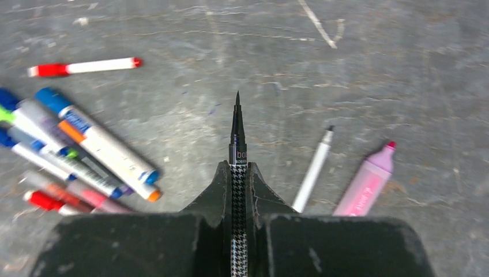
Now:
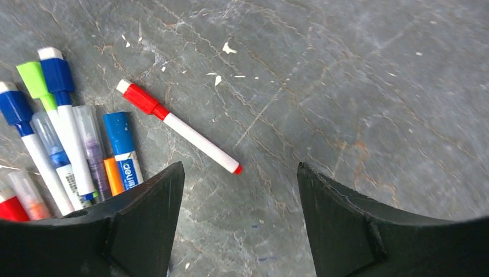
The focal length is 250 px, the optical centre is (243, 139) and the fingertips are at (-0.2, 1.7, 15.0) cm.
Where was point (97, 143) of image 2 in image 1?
[49, 118]
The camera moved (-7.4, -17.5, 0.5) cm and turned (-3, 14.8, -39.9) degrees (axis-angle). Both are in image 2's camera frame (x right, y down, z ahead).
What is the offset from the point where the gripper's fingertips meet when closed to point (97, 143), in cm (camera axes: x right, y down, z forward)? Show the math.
Match in image 1: (49, 118)
Lens distortion: small
Without the rotation = (49, 118) rotated by (3, -14.8, 39.9) degrees = (5, -82)
Parallax in y = -82 - 143 = -225 px
Pixels from centre = -82 - 139 = -221 px
Depth = (focal length × move down - pixels from centre × move ahead) / parallax = (250 × (-17.5) - (-221) × 0.5) / (-225) = (-4375 - (-110.5)) / (-225) = -4264.5 / (-225) = 19.0 cm
Right of the camera = (x - centre x) × depth / focal length = (97 - 243) × 19.0 / 250 = -11.1 cm
Down from the camera = (y - centre y) × depth / focal length = (143 - 139) × 19.0 / 250 = 0.3 cm
From the fingertips = (right, down, depth) - fingertips = (-11.1, 0.3, 19.0) - (-0.2, 1.7, 15.0) = (-10.9, -1.4, 4.0) cm
Between the fingers? no
